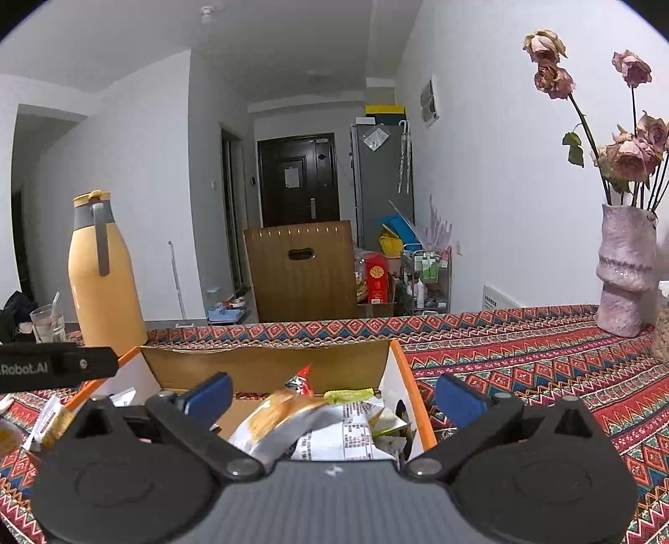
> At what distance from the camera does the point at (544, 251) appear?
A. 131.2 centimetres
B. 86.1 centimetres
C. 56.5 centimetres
B.
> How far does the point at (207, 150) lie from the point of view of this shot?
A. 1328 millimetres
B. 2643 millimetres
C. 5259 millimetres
B.
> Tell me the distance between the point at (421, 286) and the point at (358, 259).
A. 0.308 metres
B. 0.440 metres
B.
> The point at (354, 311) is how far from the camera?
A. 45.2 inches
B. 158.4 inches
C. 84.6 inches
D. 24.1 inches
A.
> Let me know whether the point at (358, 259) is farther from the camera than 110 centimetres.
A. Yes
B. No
A.
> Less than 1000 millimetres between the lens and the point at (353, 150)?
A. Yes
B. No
B.
